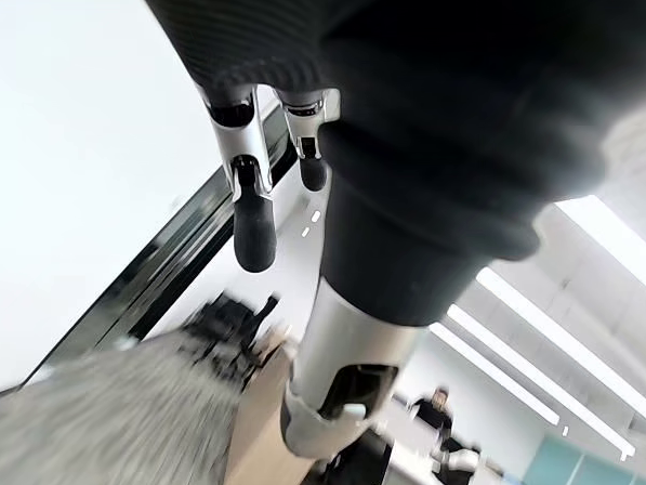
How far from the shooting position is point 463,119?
1.81 inches

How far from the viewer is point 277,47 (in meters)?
0.063

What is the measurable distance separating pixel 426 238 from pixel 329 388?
1.58 inches

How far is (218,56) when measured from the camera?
0.230 feet

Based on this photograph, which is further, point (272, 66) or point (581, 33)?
point (272, 66)

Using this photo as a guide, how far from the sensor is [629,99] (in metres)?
0.044

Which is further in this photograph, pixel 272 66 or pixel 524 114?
pixel 272 66

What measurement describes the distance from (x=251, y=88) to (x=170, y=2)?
3.0cm

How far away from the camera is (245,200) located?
5.26 inches

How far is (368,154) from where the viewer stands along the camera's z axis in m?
0.053

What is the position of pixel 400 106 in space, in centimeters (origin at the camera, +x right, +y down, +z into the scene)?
(1.1, -1.9, 4.8)

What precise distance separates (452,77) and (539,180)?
20 mm

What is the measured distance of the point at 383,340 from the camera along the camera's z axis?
0.195 feet

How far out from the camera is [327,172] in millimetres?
175

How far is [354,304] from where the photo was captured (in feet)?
0.199

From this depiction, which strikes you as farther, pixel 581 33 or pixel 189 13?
pixel 189 13

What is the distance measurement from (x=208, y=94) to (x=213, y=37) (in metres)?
0.023

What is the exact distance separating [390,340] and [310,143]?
115 mm

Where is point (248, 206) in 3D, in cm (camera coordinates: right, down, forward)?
(-2.9, -1.4, 13.4)

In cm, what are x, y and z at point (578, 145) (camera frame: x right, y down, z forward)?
(3.5, -1.3, 4.7)
